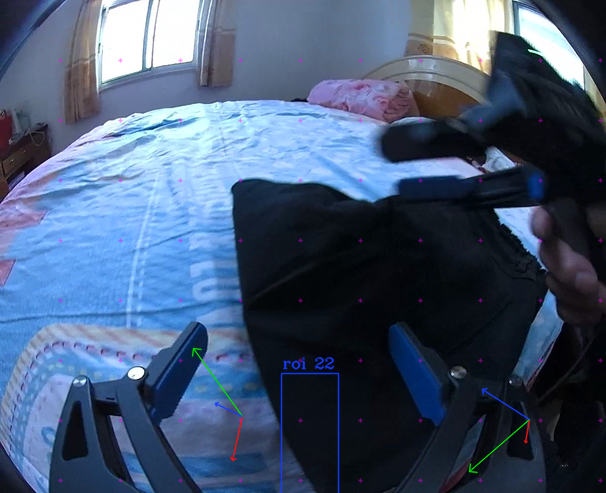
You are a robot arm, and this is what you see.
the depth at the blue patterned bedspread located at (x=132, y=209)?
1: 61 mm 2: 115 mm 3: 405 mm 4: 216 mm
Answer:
4
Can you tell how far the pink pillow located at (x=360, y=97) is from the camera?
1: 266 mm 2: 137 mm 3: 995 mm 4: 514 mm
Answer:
3
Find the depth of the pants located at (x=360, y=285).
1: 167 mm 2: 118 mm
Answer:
2
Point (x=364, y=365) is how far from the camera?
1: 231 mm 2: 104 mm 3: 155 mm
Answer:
2
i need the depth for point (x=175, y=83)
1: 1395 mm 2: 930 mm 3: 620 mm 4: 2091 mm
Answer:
1
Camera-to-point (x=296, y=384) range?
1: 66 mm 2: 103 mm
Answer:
2
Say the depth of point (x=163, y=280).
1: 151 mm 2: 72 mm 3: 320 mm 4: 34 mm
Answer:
1
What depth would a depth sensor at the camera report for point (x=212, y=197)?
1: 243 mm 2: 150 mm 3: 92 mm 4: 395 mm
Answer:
1
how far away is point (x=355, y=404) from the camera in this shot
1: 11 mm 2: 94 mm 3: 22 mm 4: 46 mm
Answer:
2
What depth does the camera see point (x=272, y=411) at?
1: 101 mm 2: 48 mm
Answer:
1
